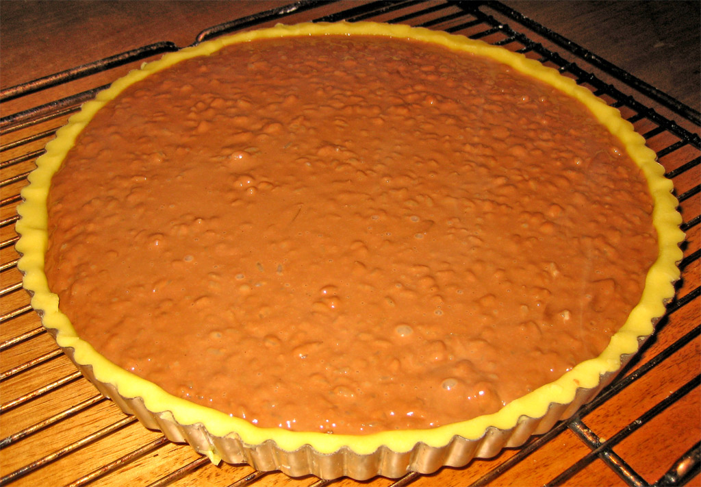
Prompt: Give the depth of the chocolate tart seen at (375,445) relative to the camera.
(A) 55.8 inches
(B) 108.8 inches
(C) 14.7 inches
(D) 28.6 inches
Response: (C)

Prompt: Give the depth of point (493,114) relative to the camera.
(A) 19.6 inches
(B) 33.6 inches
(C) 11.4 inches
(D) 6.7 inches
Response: (A)

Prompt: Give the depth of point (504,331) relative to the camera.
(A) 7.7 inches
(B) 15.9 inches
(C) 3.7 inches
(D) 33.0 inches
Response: (B)

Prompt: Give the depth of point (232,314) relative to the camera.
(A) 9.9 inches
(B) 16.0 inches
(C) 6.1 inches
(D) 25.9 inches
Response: (B)

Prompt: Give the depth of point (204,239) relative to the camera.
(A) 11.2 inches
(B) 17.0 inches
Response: (B)

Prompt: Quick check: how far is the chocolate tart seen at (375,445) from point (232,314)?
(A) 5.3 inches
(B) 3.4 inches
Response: (B)

